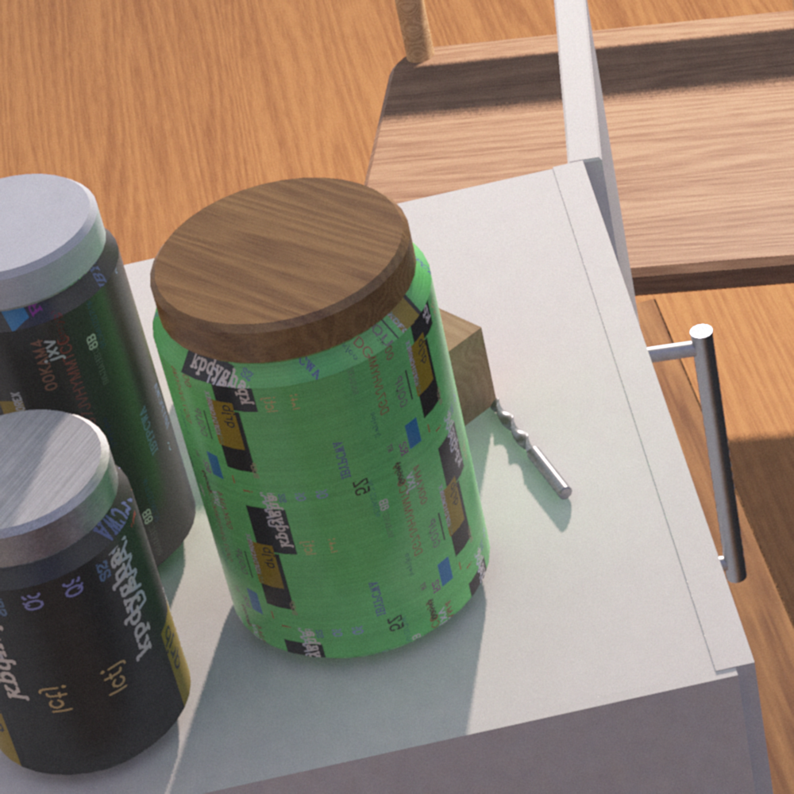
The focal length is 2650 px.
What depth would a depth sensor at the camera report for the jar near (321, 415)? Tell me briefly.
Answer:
Roughly 80.2 cm.
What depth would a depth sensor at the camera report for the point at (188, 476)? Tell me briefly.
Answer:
Roughly 96.3 cm.
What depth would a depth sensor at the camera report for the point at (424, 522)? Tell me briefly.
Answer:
Roughly 84.1 cm.
